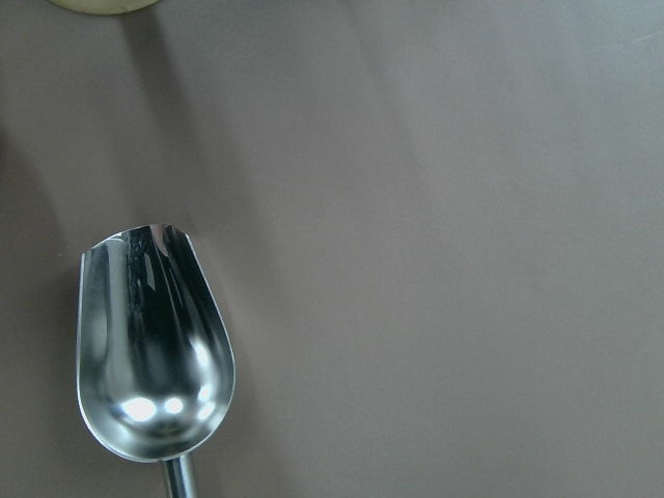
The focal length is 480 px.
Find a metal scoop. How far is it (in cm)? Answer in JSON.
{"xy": [156, 365], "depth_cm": 30.9}
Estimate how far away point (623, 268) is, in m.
0.356
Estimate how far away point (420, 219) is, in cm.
34.5
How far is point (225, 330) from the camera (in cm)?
30.9
